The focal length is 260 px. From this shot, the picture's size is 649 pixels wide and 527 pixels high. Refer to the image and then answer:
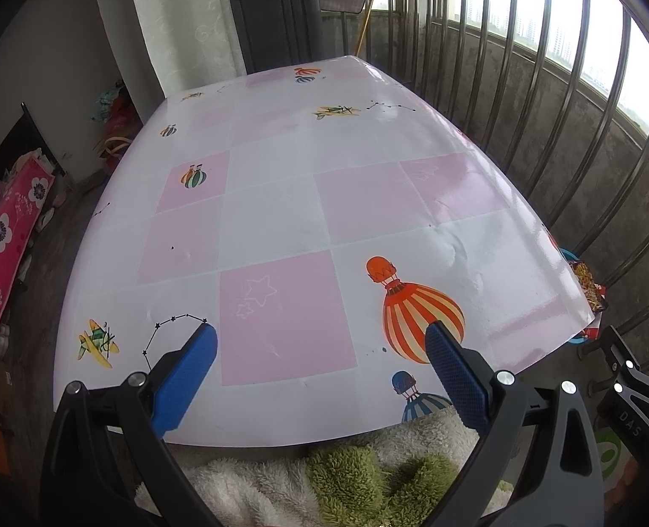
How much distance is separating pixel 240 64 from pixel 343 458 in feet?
3.749

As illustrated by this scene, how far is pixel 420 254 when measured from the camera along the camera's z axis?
202 mm

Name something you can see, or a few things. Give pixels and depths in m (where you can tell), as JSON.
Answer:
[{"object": "pink floral bed", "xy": [6, 238]}, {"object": "table", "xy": [277, 221], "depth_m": 0.233}]

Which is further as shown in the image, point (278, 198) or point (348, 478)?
point (278, 198)

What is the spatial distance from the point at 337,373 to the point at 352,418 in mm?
33

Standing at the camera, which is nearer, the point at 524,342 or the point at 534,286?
the point at 524,342

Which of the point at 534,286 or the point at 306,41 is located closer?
the point at 534,286

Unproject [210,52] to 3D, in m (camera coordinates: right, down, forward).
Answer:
(-0.395, -0.727, 0.613)

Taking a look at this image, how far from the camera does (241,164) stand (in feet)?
0.948

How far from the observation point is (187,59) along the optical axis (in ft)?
1.935

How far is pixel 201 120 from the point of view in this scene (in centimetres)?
39.0

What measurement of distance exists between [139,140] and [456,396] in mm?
611

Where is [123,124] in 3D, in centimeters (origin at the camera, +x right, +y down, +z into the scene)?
(-100.4, -68.3, 86.4)

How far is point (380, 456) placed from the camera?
189mm

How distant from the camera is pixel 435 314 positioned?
0.174 meters

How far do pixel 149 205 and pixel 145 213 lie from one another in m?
0.013

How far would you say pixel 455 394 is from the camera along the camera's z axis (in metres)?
0.078

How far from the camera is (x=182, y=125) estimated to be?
39.2cm
